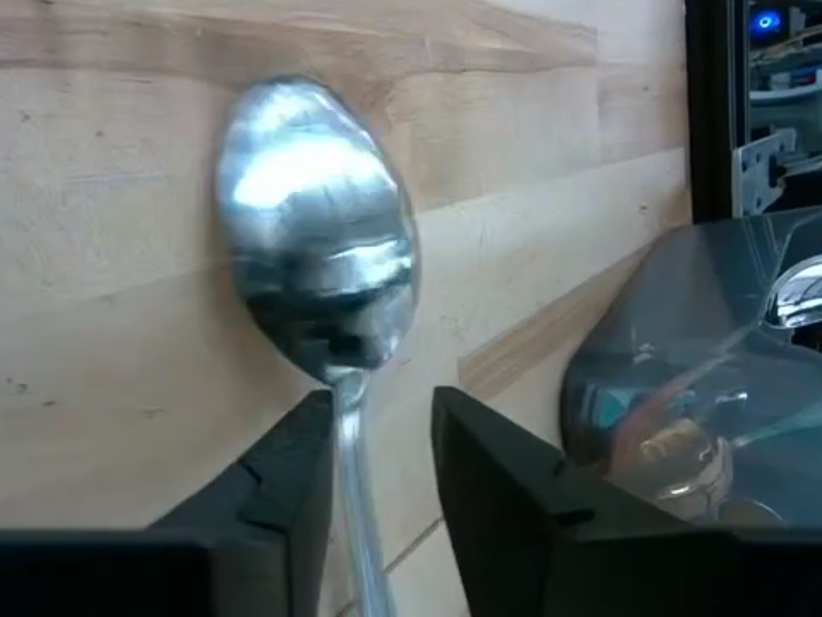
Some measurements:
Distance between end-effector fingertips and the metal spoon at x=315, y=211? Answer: about 41 millimetres
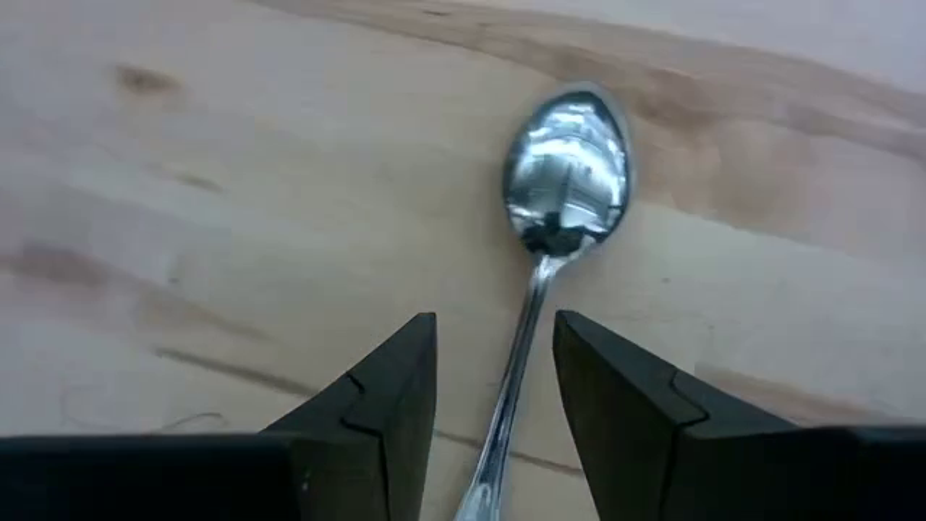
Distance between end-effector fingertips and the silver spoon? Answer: about 59 millimetres
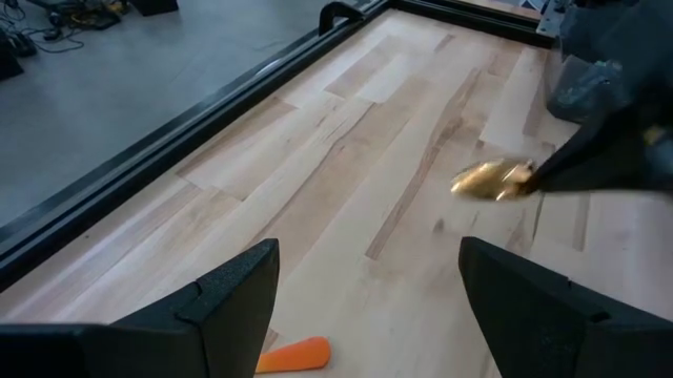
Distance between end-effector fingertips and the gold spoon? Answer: about 174 millimetres
